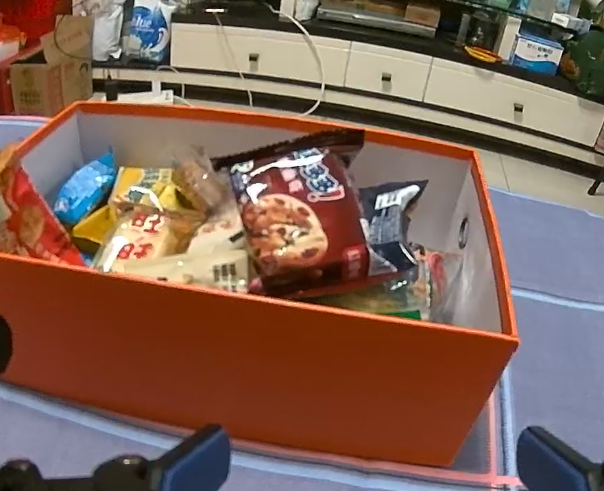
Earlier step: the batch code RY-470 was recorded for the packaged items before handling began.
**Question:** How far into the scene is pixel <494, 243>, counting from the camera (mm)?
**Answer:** 243 millimetres, roughly.

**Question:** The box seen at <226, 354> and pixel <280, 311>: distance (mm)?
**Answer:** Roughly 38 millimetres.

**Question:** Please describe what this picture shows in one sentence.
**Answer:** An open orange box filled with assorted packaged snacks rests on a blue-grey fabric surface, with a white drawer cabinet in the background.

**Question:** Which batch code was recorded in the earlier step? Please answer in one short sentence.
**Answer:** The recorded batch code was RY-470.

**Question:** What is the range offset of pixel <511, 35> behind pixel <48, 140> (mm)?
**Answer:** Just about 1045 millimetres.

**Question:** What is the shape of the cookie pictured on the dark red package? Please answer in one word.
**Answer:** Round

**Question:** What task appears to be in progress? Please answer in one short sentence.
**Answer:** The gripper appears to be picking or placing packaged snacks at an open box.

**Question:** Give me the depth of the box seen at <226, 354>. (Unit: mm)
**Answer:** 212 millimetres from the camera.

